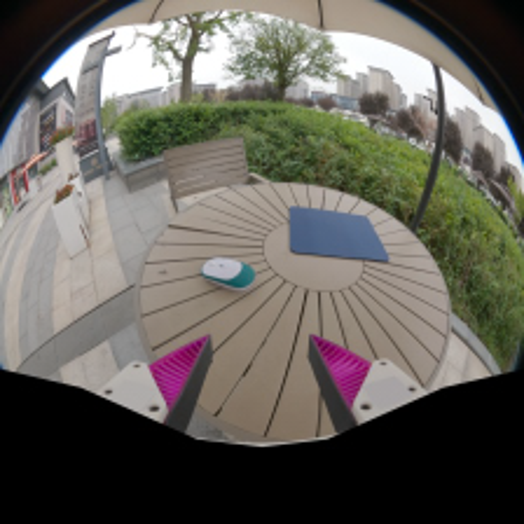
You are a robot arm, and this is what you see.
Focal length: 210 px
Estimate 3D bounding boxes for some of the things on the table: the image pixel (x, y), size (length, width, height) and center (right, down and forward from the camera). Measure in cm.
white and teal mouse: [232, 274]; [10.0, 5.1, 3.0]; [-6.3, 2.4, 37.2] cm

